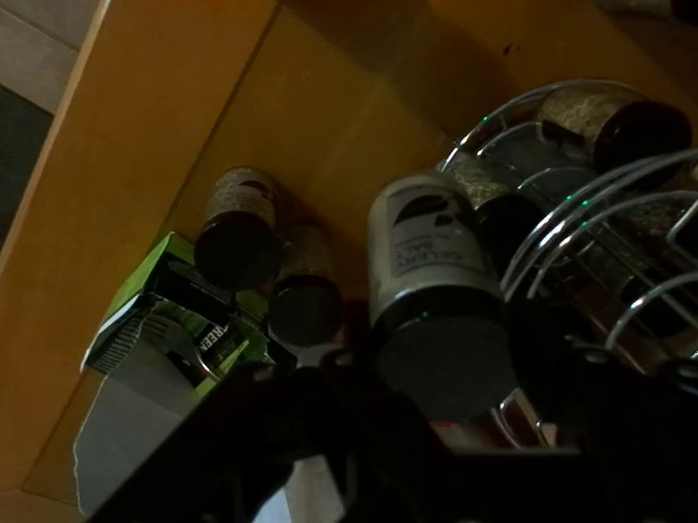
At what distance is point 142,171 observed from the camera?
349 mm

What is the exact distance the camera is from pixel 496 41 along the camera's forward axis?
334mm

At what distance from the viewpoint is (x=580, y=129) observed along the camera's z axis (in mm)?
289

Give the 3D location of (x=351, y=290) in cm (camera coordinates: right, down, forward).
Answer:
(0.2, 2.2, 41.4)

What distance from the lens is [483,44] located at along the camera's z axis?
1.098 ft

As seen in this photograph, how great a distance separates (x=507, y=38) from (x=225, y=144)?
0.626ft

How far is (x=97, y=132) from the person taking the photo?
334 millimetres

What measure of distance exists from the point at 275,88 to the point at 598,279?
234 millimetres

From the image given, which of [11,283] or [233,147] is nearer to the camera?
[233,147]

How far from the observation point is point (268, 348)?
0.344m

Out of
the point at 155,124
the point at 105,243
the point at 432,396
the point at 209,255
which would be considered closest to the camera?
the point at 432,396

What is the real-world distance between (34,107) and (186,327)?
89.1 cm

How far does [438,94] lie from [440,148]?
0.118 ft

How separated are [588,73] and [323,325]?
9.38 inches

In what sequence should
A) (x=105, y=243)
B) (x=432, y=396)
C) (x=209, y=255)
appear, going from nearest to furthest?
(x=432, y=396), (x=209, y=255), (x=105, y=243)

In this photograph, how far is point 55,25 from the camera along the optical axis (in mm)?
960

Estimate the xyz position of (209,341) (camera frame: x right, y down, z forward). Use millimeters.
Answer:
(-94, 54, 358)

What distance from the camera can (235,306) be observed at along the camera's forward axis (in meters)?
0.348

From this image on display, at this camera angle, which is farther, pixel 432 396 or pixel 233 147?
pixel 233 147

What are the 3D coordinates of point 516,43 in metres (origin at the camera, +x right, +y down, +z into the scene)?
(0.105, -0.137, 0.337)

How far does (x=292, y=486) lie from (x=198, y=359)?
0.392 feet

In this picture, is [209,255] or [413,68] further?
[413,68]

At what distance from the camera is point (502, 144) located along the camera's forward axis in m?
0.357
